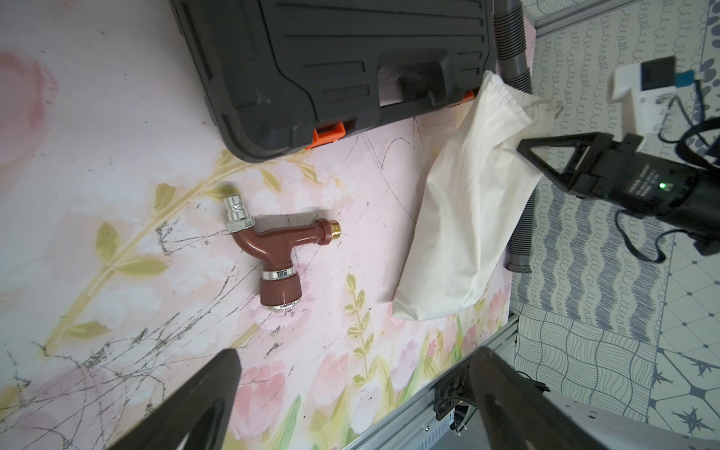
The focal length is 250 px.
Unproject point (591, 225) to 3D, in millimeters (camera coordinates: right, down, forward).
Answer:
(568, 15, 606)

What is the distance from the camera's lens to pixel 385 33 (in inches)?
8.68

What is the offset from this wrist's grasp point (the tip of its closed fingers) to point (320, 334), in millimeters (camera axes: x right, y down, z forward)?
(-42, 80, 209)

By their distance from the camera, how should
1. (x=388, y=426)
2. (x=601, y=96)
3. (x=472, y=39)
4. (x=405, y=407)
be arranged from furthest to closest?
(x=601, y=96)
(x=405, y=407)
(x=388, y=426)
(x=472, y=39)

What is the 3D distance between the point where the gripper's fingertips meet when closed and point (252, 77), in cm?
15.9

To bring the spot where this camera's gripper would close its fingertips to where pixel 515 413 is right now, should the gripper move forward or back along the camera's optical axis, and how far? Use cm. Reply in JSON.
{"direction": "back", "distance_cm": 2.4}

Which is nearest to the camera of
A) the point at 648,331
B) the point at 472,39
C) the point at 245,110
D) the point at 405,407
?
the point at 245,110

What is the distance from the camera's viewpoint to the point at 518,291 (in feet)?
2.43

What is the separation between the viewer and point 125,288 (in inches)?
7.43

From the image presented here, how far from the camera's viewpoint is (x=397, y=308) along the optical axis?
1.246 feet

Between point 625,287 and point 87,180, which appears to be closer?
point 87,180

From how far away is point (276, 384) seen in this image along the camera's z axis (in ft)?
0.90

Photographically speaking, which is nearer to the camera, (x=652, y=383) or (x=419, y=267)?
(x=419, y=267)

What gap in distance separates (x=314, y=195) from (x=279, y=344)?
15.5 centimetres

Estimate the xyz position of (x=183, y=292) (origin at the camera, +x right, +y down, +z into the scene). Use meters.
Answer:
(-0.144, 0.058, 0.212)

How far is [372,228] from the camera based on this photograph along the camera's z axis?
0.34 metres

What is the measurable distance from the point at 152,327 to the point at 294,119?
0.624ft

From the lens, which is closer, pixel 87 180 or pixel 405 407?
pixel 87 180

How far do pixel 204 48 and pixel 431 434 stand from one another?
24.87 inches

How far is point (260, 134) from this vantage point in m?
0.17

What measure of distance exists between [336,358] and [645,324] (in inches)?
27.10

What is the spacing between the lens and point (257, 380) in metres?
0.26

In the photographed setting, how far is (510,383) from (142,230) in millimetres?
241

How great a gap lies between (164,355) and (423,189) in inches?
14.22

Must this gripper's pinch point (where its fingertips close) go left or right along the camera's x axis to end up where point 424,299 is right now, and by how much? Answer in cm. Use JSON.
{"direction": "right", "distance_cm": 9.8}

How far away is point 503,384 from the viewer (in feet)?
0.25

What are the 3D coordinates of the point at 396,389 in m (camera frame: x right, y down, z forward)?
(0.067, 0.259, 0.409)
